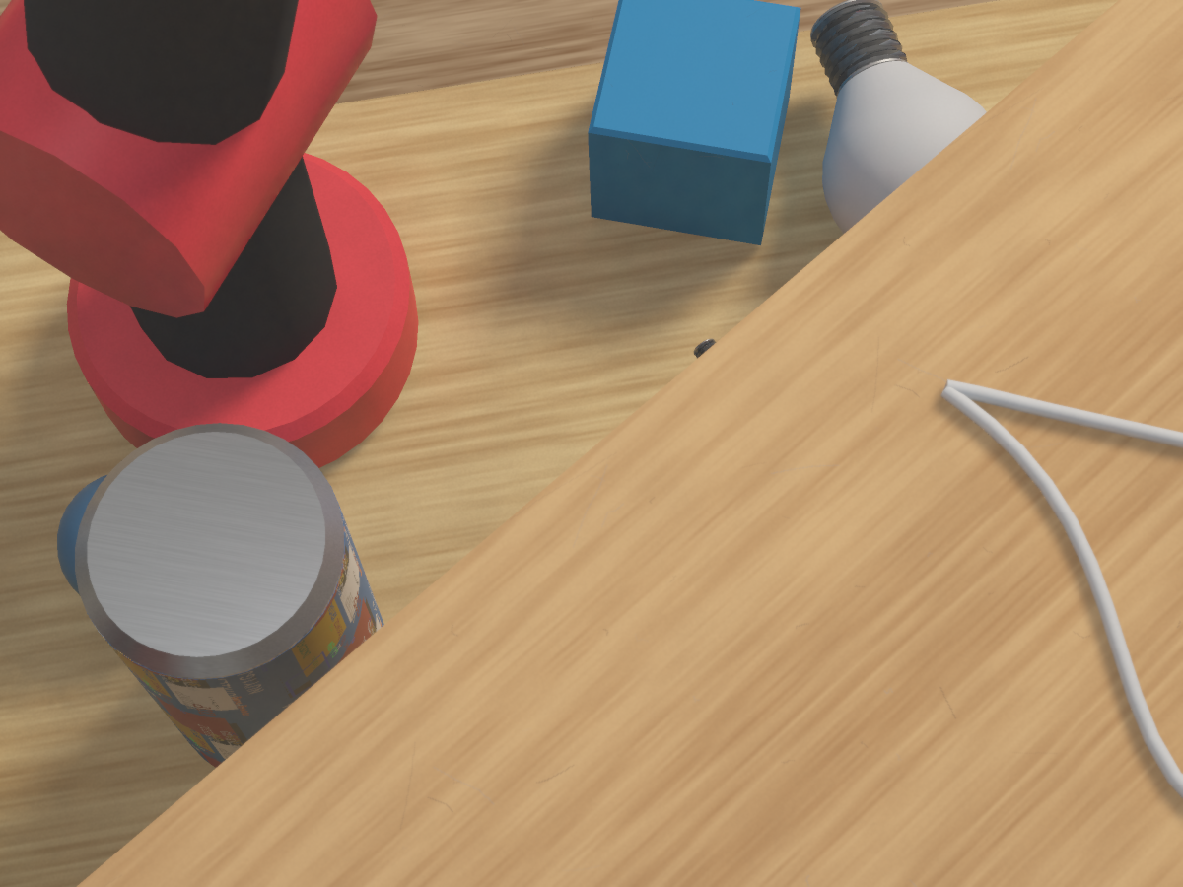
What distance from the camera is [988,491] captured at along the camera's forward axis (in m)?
0.422

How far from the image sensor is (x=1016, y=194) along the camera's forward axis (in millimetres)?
448

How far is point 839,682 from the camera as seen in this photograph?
0.407 metres

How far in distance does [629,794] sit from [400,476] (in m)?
0.254

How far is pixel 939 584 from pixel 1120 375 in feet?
0.200

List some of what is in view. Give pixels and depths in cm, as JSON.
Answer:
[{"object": "block", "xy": [692, 115], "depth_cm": 62.0}]

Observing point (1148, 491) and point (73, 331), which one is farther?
point (73, 331)

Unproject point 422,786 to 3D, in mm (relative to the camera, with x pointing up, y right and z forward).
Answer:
(-67, -33, 401)

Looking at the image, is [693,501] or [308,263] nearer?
[693,501]

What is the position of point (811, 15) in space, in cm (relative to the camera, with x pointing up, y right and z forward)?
(34.6, 17.8, 167.0)

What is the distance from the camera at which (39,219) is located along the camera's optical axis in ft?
1.683

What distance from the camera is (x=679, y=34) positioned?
63.1 centimetres

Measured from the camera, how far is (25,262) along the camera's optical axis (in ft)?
2.193

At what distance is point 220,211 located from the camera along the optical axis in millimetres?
494

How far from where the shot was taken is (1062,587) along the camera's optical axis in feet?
1.358

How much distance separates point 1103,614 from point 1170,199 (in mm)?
97

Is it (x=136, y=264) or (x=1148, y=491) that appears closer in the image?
(x=1148, y=491)

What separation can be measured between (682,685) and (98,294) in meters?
0.289
